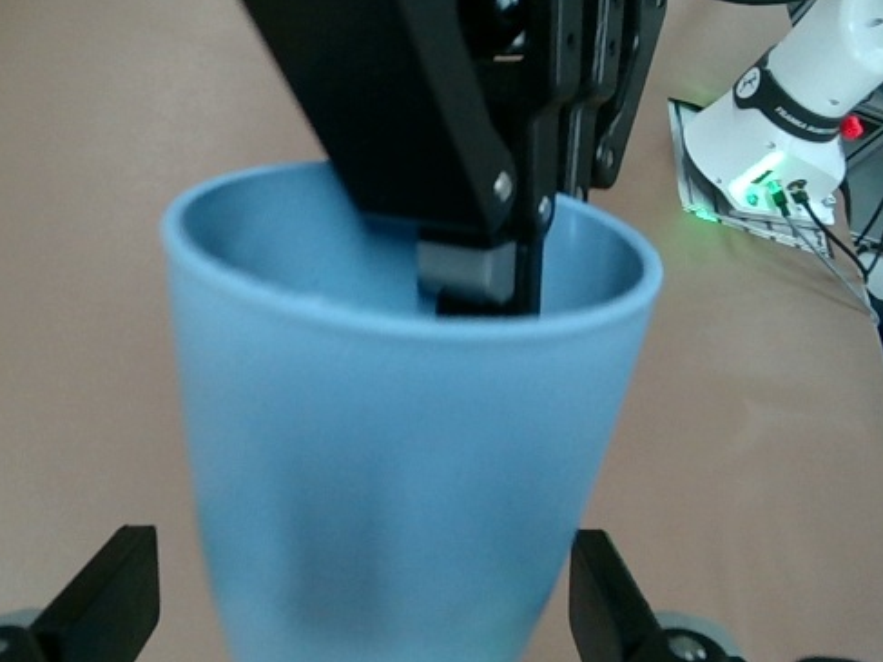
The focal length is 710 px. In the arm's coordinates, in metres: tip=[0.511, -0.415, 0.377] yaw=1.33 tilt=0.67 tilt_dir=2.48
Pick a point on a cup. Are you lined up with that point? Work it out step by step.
Cup: at (396, 459)
Spot straight below the gripper: (367, 542)
Offset right in the picture ≈ -0.006 m (measured parallel to the ground, though from here the point appears right of the landing spot)
Offset up in the picture ≈ 0.008 m
Picture right, in the arm's axes = (cos(yaw), sin(yaw)) = (cos(1.33), sin(1.33)) = (0.238, 0.971)
Picture up, in the arm's axes = (-sin(yaw), cos(yaw)) = (-0.971, 0.238)
Move = offset right × picture right + offset up × picture up = -0.006 × (0.238, 0.971) + 0.008 × (-0.971, 0.238) = (-0.009, -0.004) m
Goal = tip + move = (0.511, -0.415) + (-0.009, -0.004) = (0.502, -0.419) m
Length of the move = √((-0.009)² + (-0.004)²) = 0.010 m
Lined up (within 0.02 m)? 0.010 < 0.02, so yes
